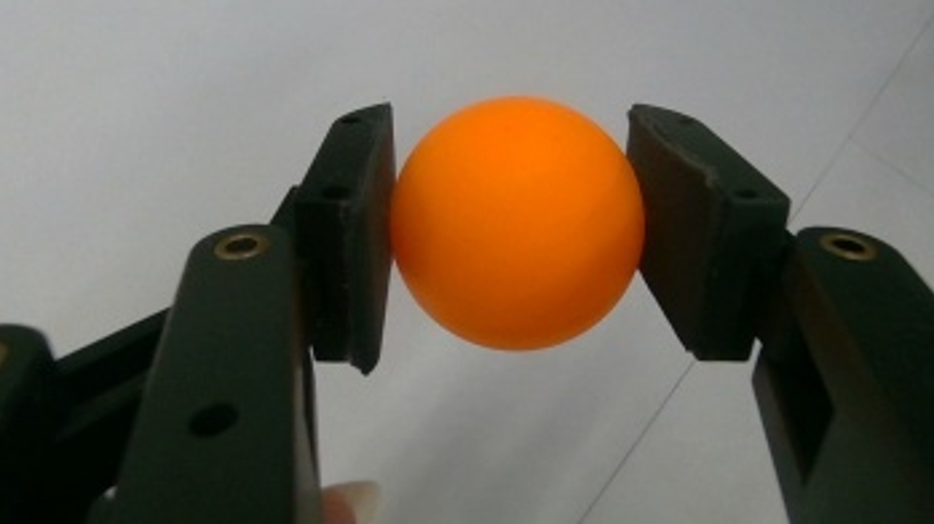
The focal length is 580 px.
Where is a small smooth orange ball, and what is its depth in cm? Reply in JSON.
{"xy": [515, 201], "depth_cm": 9.5}
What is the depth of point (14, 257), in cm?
18.4
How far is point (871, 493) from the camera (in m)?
0.055
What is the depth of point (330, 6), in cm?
24.7
